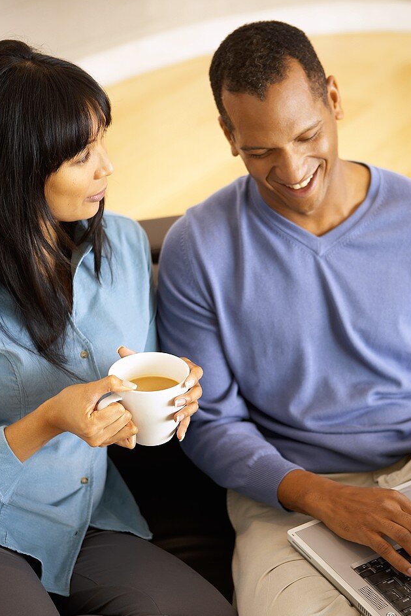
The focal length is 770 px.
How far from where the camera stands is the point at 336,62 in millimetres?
3266

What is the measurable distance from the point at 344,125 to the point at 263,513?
220 centimetres

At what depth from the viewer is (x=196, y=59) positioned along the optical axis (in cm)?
283

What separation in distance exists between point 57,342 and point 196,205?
0.43m

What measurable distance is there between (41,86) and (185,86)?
176 centimetres

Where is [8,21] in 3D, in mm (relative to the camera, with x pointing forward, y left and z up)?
(2229, 560, 814)

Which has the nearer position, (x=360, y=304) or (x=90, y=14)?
(x=360, y=304)

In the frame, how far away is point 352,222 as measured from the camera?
145 centimetres

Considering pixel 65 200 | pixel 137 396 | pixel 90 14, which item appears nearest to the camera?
pixel 137 396

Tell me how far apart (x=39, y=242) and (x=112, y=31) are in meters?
1.48

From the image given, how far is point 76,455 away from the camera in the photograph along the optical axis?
138 cm

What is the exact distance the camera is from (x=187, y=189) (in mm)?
2801

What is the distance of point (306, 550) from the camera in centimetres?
128

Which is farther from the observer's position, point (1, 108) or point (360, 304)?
point (360, 304)

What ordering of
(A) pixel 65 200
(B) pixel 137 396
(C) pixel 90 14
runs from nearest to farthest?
(B) pixel 137 396 < (A) pixel 65 200 < (C) pixel 90 14

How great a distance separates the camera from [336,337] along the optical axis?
1469 millimetres

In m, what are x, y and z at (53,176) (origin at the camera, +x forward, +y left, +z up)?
(1.26, 0.25, 0.21)

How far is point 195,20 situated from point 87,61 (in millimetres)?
494

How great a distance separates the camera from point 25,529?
1.34 meters

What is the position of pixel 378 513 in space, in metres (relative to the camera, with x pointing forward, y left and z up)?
(1.23, -0.28, -0.33)

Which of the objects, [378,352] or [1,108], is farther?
[378,352]

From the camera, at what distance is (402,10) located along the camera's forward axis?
326cm

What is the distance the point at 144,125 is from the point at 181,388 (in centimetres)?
191
